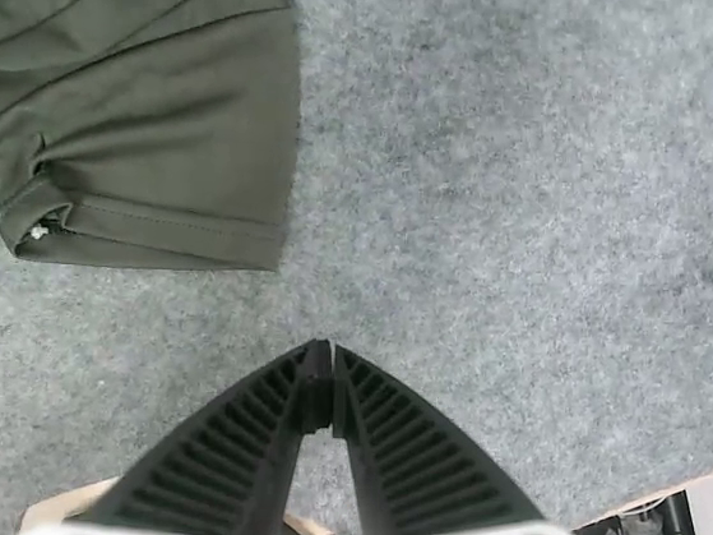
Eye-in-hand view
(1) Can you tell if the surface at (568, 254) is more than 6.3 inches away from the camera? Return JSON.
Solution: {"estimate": true}
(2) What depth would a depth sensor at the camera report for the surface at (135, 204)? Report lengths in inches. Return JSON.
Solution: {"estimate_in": 9.2}
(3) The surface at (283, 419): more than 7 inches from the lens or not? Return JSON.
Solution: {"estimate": false}
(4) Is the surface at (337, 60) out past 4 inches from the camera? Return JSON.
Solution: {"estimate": true}
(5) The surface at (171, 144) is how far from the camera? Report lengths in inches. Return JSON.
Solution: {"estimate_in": 9.1}
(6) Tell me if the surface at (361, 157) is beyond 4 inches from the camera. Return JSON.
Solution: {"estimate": true}
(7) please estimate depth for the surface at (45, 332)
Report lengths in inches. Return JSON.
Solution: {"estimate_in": 9.3}
